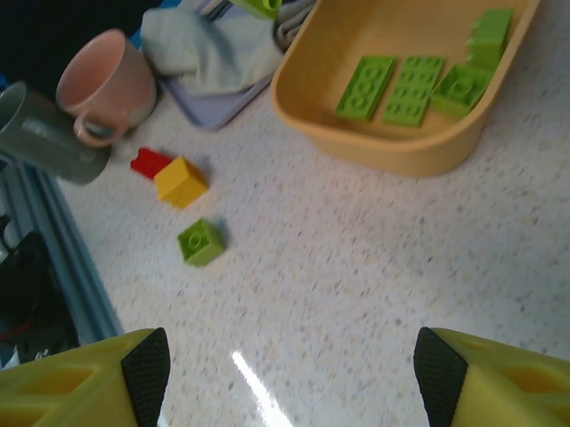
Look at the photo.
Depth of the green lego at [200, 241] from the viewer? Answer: Its depth is about 0.309 m.
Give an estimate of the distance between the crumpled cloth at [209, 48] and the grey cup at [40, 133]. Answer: Somewhere around 0.207 m.
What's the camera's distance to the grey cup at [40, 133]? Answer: It's about 0.374 m away.
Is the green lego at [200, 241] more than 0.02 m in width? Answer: yes
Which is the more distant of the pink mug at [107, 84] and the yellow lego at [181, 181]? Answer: I think the pink mug.
